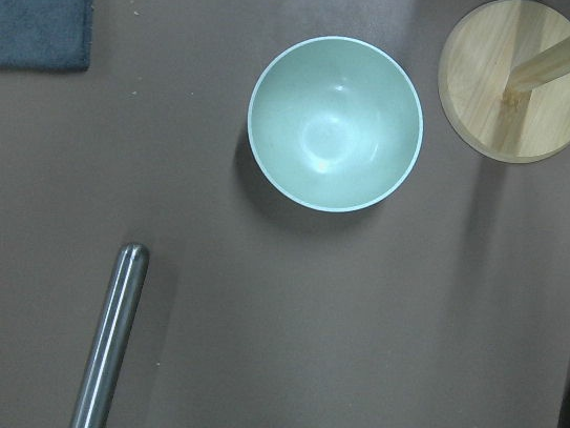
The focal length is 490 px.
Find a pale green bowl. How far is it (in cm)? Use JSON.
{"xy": [334, 115], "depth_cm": 41.3}
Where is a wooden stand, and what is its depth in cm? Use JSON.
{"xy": [516, 73], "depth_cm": 42.3}
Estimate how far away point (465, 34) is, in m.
0.433
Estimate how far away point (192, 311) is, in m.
0.398
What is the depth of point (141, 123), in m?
0.402
